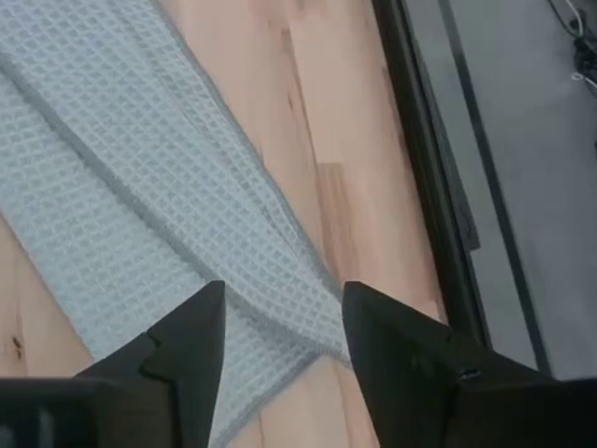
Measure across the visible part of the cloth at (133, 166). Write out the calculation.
Real size: about 15.2 cm
Edges: (20, 239), (224, 108)
Size in the image = sqrt((224 - 20)^2 + (239 - 108)^2) = 242 px
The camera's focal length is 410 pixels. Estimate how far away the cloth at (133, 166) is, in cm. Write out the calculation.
Depth = focal length * real size / size in the image = 410 * 15.2 / 242 = 25.8 cm
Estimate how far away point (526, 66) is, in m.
2.04
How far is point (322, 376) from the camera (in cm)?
26.8
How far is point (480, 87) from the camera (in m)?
1.85
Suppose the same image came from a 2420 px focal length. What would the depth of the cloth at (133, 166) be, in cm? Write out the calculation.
Depth = focal length * real size / size in the image = 2420 * 15.2 / 242 = 152.0 cm
